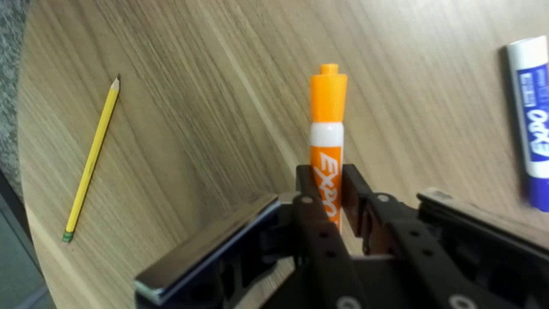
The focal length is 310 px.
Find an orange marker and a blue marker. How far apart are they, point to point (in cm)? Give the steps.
Orange marker: at (327, 137), depth ≈ 16.5 cm
Blue marker: at (534, 124), depth ≈ 20.8 cm
Gap in the image plane ≈ 14.4 cm
Depth gap = 20.8 − 16.5 = 4.3 cm
Distance = √(gap in the image plane² + depth gap²) = √(14.4² + 4.3²) = 15.0 cm
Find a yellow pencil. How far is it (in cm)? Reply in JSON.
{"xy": [92, 159], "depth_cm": 28.4}
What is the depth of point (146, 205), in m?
0.291
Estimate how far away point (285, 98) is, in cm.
24.4
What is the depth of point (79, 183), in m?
0.294
